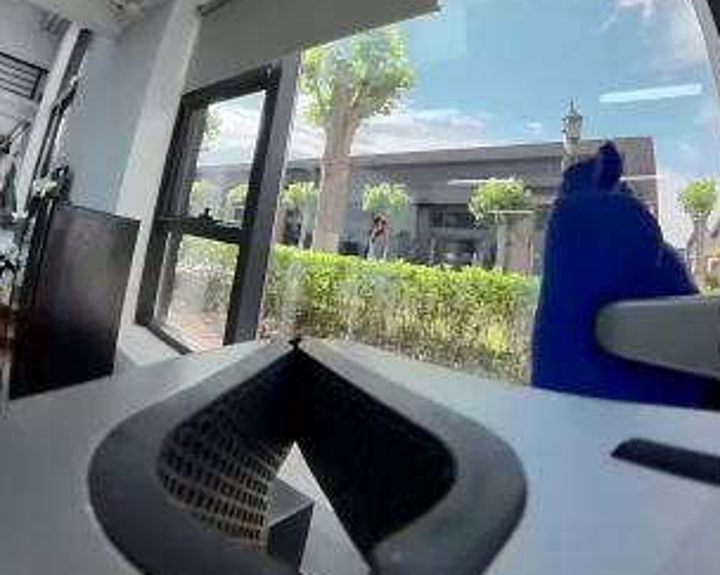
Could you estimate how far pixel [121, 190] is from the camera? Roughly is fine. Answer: 1.77 meters
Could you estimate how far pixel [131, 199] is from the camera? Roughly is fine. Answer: 1.84 meters
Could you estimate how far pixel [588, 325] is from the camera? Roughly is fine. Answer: 0.17 meters
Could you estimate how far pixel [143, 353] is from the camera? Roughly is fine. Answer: 1.66 meters
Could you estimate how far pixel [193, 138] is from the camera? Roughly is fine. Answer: 1.98 meters
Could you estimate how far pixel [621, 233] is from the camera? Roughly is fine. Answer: 0.15 meters
